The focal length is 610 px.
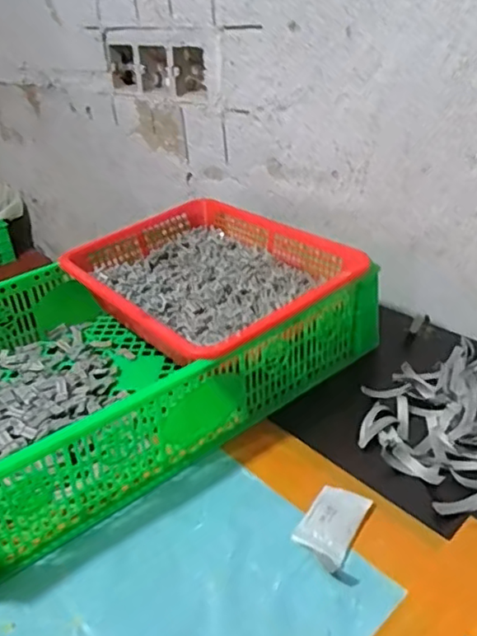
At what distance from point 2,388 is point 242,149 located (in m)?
0.45

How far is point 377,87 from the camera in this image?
64.1 centimetres

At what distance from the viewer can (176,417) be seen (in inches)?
20.52

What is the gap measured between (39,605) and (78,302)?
1.211 ft

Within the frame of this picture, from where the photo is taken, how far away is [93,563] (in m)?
0.46

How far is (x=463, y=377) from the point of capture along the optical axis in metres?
0.59

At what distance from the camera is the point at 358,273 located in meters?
0.60

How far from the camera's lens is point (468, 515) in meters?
0.48

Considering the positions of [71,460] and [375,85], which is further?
[375,85]

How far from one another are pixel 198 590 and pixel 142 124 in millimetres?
759

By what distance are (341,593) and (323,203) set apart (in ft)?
1.56

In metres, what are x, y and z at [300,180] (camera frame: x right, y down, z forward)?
(0.080, -0.179, 0.778)

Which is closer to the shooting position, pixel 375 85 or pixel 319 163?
pixel 375 85

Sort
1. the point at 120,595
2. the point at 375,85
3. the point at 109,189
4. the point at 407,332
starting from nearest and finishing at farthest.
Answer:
the point at 120,595, the point at 375,85, the point at 407,332, the point at 109,189

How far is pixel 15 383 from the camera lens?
623 mm

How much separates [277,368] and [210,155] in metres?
0.42

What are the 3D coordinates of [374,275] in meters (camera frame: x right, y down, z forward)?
(0.140, -0.044, 0.628)

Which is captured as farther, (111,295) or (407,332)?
(407,332)

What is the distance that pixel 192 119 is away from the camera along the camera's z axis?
89.0cm

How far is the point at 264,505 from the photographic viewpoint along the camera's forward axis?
1.634 ft

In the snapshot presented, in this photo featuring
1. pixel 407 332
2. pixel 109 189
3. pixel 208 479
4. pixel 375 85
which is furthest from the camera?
pixel 109 189

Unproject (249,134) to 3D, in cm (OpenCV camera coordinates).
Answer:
(1.5, -24.9, 80.8)

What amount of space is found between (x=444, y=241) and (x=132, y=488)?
41.3 centimetres
